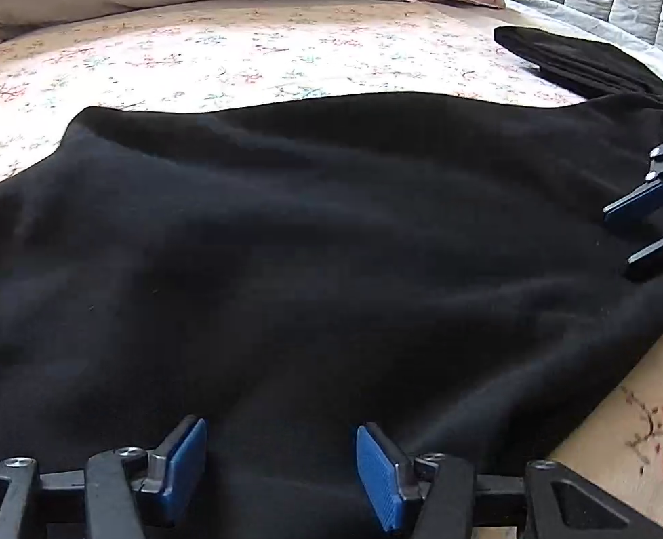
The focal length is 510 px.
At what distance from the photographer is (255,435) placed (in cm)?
14.3

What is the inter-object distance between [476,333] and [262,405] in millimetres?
87

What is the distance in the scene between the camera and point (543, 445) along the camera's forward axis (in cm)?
15.7

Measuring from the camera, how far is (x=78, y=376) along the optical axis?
15.0 cm

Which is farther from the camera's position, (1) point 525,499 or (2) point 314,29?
(2) point 314,29

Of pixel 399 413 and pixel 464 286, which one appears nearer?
pixel 399 413

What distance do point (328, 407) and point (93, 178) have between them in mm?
160

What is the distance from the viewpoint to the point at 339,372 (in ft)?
0.557

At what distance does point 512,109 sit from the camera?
1.236 ft

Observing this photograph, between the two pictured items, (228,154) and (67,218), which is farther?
(228,154)

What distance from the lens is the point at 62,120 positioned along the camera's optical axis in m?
0.329

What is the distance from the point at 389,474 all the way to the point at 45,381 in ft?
0.380

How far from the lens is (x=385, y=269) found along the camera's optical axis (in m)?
0.214

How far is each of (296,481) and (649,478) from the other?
5.37 inches

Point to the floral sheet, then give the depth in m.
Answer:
(228, 52), 0.477 m

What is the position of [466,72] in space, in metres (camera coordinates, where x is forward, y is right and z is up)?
(0.542, 0.160, 0.230)

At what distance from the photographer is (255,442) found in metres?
0.141

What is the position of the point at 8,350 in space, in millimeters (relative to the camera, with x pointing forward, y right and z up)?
(151, -114, -27)
